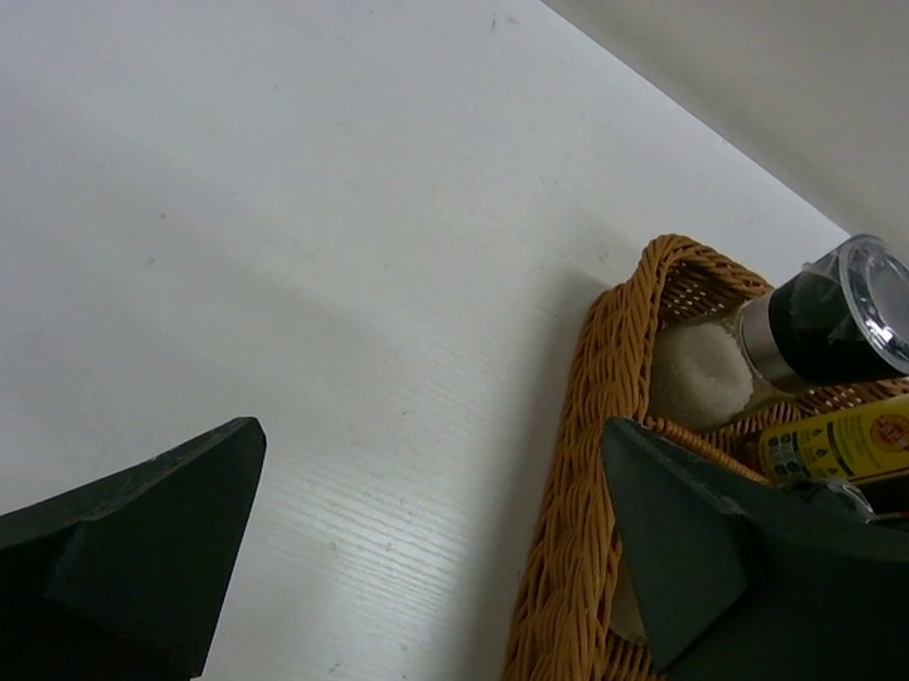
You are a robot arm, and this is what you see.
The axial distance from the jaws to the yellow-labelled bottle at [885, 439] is 6.9 centimetres.
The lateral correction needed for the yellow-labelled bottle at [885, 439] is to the right.
